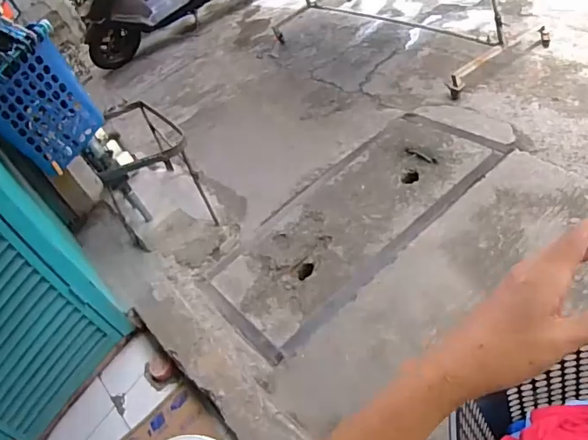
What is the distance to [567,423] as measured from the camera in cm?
78.7

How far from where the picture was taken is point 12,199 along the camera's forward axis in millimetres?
1224

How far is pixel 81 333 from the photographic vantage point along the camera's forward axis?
1.540 metres

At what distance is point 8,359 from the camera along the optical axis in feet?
4.626

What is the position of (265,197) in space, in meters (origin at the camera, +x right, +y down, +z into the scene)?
(-0.102, -0.082, 1.917)

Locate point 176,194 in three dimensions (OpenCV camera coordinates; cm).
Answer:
(-47.4, -11.3, 212.0)

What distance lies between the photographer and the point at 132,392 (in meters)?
1.498

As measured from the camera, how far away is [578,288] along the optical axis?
116.8 cm

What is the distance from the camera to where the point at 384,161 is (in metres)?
1.808

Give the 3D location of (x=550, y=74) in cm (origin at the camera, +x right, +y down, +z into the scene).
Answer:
(95.3, -60.7, 188.2)

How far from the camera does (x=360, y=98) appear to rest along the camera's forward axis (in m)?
2.248

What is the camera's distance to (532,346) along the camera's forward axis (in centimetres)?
26.4
